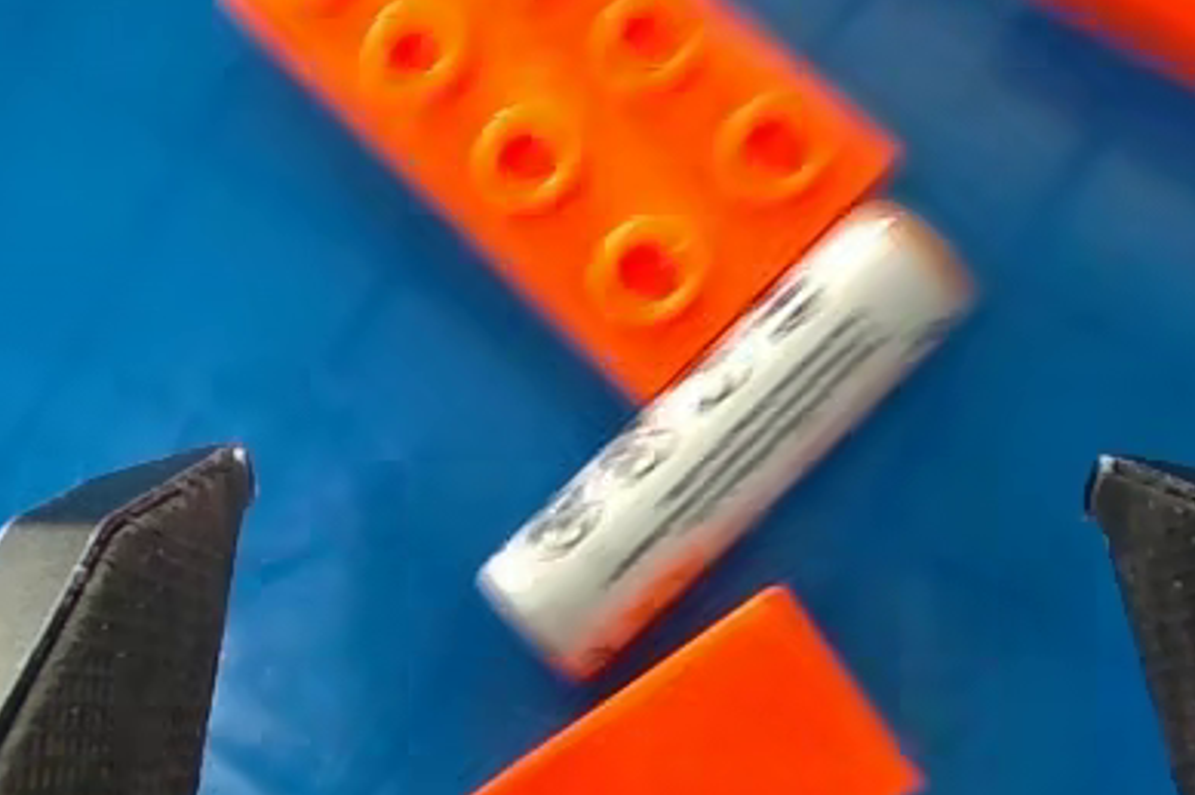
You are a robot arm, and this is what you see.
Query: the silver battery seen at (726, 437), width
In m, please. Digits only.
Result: 0.014
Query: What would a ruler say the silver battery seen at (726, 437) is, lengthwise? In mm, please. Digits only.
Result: 53
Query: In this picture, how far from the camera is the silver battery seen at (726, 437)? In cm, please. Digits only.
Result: 11.1
